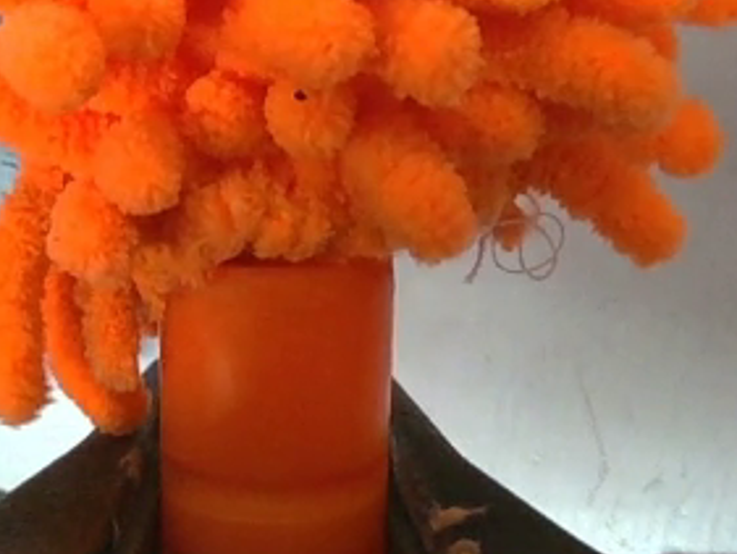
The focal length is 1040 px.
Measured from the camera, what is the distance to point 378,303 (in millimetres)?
106

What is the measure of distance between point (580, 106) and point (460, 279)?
182mm

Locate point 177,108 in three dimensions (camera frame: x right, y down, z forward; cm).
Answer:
(-1.7, -1.5, 9.1)

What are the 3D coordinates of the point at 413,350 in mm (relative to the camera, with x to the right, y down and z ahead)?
(12, 20, 282)

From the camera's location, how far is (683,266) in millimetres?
269

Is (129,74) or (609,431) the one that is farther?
(609,431)

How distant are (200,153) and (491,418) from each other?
0.652 feet

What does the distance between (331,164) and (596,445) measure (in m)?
0.20

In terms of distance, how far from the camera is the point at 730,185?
266mm

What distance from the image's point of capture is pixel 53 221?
9.3 centimetres

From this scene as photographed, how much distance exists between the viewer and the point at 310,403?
0.10 meters

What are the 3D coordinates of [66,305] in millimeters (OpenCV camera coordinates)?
(-30, 3, 102)

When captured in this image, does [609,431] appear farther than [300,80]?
Yes

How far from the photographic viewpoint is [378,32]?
8.7 cm

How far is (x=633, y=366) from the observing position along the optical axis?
0.27m

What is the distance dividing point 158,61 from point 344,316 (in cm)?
3.1

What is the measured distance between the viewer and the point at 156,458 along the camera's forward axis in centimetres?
12.0

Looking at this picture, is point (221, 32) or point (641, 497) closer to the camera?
point (221, 32)

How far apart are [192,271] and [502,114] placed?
0.03 metres

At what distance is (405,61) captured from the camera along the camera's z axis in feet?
0.28
